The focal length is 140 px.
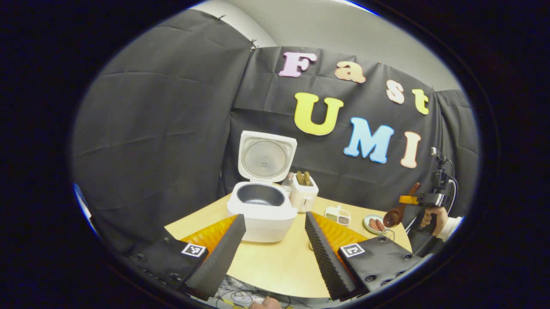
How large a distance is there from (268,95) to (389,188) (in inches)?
52.46

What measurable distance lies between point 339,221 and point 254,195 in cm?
50.6

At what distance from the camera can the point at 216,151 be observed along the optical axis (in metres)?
1.074

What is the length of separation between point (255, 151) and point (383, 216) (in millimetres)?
1009

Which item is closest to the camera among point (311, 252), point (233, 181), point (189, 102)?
point (311, 252)

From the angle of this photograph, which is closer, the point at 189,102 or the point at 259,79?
the point at 189,102

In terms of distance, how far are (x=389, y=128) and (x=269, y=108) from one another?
98.5cm

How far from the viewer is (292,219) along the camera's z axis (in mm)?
420

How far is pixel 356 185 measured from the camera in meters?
0.894

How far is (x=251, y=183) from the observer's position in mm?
654

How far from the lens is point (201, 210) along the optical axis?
1.863 feet

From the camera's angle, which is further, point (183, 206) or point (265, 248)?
point (183, 206)

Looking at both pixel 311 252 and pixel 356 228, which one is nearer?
pixel 311 252

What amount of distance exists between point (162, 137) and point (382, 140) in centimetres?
147.8

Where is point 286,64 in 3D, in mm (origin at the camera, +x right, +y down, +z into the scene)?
(92, -935, 953)

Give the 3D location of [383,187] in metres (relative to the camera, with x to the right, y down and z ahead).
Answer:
(0.853, 0.280, 0.806)

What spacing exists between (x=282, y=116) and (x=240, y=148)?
0.563 m

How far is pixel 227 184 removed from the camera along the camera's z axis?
1.264 m

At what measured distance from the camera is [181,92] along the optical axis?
61.8 centimetres

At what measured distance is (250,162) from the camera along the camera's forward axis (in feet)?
2.143

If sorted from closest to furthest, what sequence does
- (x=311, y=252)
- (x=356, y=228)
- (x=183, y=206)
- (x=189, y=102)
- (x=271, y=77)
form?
(x=311, y=252)
(x=356, y=228)
(x=189, y=102)
(x=183, y=206)
(x=271, y=77)

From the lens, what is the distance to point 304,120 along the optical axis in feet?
3.186

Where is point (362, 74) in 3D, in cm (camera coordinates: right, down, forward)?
(70.4, -76.9, 75.0)
